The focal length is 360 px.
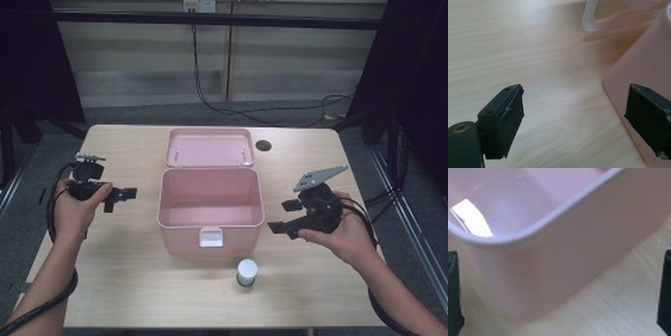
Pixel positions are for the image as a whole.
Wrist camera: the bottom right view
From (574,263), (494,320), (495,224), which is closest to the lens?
(574,263)

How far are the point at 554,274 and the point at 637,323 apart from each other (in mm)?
88

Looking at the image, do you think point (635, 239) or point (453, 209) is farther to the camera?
point (453, 209)

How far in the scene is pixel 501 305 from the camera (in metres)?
0.237

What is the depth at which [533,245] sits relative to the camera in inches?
5.21

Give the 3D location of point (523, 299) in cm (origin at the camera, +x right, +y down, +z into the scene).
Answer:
(-2.0, 2.6, 19.1)

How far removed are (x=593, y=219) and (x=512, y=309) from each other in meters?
0.093

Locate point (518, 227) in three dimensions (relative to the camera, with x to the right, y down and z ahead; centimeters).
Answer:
(-3.1, -1.9, 26.9)

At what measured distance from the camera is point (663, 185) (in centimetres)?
18.9

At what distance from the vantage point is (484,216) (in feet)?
0.895

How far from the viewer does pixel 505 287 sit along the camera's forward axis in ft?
0.587

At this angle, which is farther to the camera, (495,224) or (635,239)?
(495,224)

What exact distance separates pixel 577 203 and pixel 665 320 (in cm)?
5.2

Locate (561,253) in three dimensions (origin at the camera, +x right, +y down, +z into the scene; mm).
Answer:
(0, 1, 161)

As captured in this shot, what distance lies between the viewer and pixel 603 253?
213 mm

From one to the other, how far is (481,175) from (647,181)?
165mm

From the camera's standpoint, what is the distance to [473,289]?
250 millimetres

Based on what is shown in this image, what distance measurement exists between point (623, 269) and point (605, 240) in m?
0.068

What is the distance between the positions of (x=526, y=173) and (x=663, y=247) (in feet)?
0.397

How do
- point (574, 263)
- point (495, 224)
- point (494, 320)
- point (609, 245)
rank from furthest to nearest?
1. point (495, 224)
2. point (494, 320)
3. point (609, 245)
4. point (574, 263)

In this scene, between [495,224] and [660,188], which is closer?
[660,188]

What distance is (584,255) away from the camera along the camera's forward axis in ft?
0.618

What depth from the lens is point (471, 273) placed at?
25.4 centimetres
